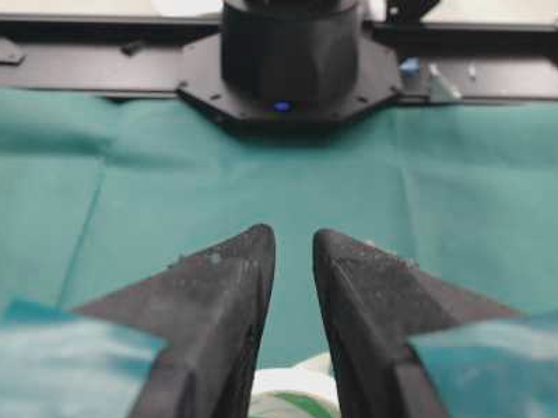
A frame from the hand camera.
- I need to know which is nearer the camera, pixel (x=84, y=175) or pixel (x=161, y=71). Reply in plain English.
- Pixel (x=84, y=175), I think.
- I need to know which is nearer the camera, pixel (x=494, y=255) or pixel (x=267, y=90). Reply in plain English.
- Pixel (x=494, y=255), I think.
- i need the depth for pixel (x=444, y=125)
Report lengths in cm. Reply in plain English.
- It's roughly 74.8 centimetres from the lens.
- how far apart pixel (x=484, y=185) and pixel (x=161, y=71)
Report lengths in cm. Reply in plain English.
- Just about 34.1 centimetres.
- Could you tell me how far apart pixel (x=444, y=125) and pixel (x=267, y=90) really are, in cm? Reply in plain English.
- 15.1 centimetres or so.
